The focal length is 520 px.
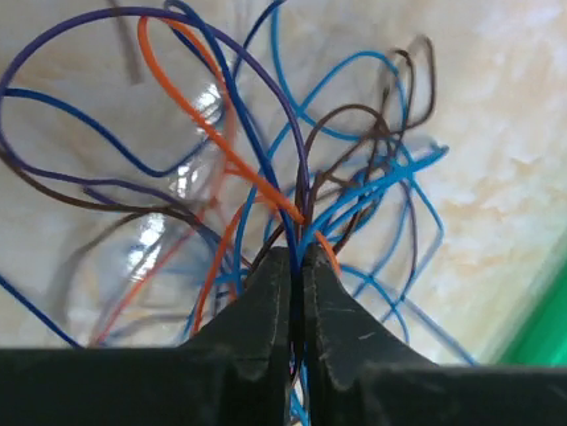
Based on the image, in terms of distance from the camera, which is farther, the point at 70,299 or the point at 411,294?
the point at 411,294

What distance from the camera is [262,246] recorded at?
0.203 m

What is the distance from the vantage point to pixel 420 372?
0.110 feet

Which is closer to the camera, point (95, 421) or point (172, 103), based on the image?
point (95, 421)

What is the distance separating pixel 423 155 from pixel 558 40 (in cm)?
8.8

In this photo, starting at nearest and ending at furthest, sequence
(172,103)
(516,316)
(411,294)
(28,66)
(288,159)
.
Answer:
1. (28,66)
2. (172,103)
3. (288,159)
4. (411,294)
5. (516,316)

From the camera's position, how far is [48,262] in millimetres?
164

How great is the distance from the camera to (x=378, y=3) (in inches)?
7.05

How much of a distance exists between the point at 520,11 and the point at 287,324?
0.190 metres

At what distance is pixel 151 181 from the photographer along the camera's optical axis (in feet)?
0.552

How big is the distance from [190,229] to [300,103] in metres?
0.059

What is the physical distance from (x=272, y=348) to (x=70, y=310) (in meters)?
0.119

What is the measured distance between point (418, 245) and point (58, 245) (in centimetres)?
16.1

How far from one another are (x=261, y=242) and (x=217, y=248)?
1.8 centimetres

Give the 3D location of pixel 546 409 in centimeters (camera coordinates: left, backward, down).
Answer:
(-1.6, -3.1, 1.2)

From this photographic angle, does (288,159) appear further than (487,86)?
No

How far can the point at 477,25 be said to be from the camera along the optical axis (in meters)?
0.206

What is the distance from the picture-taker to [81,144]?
0.152 m

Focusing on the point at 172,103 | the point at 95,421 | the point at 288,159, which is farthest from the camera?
the point at 288,159

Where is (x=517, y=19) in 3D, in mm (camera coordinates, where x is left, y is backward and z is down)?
(-100, -215, -83)

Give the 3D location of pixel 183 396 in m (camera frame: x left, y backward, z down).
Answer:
(0.006, -0.033, 0.012)

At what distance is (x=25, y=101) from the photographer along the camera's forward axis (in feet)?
0.460

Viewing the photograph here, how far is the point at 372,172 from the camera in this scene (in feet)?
0.698
